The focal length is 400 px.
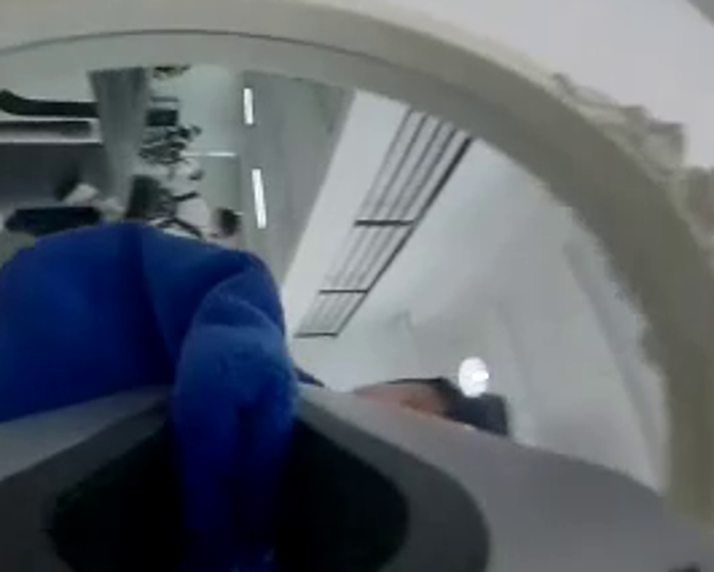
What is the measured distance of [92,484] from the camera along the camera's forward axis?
64 mm

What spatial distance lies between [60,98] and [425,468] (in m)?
0.90

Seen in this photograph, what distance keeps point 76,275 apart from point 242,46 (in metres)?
0.26

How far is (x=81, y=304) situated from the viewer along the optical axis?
0.10m

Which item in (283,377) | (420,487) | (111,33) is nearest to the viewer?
(420,487)

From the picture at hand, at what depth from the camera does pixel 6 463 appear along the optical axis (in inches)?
2.23

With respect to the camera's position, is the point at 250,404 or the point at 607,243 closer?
the point at 250,404

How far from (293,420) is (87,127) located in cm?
88.1

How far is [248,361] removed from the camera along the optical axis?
0.09 meters

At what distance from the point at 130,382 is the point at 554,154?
302 millimetres

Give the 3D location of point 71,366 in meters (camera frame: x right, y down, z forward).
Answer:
(-0.078, 0.027, 0.099)

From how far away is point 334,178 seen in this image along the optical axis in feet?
11.21

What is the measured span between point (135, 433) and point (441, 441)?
64 millimetres

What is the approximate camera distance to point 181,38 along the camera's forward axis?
0.26 m

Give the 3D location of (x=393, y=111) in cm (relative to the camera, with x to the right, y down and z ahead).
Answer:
(32.8, -132.4, 302.1)

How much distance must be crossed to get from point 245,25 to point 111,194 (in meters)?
0.85

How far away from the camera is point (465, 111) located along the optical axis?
30.6cm

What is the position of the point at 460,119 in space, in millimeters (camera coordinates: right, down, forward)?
(87, -127, 313)

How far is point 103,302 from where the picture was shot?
0.10m

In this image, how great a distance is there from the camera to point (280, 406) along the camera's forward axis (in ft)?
0.31

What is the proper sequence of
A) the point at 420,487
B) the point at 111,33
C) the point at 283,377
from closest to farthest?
the point at 420,487 < the point at 283,377 < the point at 111,33

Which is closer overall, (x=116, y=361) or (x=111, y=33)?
(x=116, y=361)

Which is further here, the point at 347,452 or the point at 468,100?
the point at 468,100
